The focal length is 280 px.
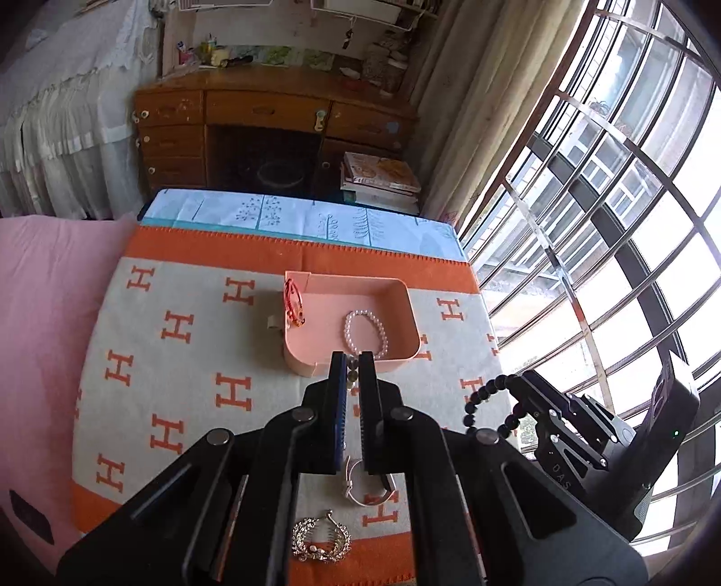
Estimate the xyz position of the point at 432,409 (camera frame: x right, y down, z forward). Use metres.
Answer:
(0.110, 0.178, 0.351)

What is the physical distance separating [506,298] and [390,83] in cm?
101.7

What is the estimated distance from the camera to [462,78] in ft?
2.262

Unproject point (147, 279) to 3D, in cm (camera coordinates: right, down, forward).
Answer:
(-32.0, -0.5, 34.6)

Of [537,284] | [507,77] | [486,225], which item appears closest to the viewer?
[507,77]

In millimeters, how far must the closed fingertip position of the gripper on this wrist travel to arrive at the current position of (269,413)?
230

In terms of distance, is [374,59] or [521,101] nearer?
[521,101]

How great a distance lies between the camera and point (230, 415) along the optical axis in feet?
0.923

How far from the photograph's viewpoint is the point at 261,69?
0.986 m

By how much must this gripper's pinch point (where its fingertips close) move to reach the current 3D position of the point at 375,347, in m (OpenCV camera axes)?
(0.031, 0.056, 0.258)

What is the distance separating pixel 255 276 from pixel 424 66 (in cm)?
116.9

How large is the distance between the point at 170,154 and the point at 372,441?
1.325 m

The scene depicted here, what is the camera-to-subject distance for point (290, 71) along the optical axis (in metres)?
1.024

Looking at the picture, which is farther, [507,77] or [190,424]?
[507,77]

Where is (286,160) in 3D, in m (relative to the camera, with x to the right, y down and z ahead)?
(-0.316, -0.578, 1.200)

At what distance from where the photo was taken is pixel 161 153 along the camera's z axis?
2.988ft

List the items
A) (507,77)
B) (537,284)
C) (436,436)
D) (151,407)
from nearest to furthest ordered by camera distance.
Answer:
(436,436), (151,407), (507,77), (537,284)

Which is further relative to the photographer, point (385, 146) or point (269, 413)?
point (385, 146)

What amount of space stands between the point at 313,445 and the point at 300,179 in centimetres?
131.8

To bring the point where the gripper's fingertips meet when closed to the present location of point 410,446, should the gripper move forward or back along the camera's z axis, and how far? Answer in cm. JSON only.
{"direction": "back", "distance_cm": 6.5}

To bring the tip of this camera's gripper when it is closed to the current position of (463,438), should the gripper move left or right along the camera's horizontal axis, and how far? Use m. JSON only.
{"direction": "right", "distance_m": 0.033}

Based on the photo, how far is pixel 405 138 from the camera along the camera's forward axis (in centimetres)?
102.0

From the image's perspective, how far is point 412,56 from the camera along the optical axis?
1.013 m

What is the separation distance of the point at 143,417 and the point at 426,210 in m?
0.898

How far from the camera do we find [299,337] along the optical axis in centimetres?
36.5

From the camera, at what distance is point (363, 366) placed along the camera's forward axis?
10.9cm

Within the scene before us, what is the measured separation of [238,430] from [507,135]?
79.3 cm
